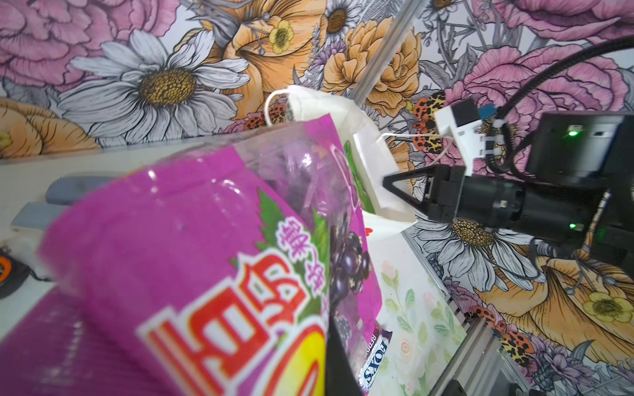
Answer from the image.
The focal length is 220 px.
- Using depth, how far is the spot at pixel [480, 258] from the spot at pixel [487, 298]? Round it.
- approx 11 cm
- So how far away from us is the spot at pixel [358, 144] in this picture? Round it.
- The spot at pixel [358, 144] sits about 36 cm away.
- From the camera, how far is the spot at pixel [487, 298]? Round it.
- It's roughly 61 cm from the lens.
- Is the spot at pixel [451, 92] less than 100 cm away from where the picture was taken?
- Yes.
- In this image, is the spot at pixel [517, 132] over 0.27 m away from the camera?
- Yes.
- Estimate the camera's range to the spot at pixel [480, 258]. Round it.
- It's about 60 cm away.
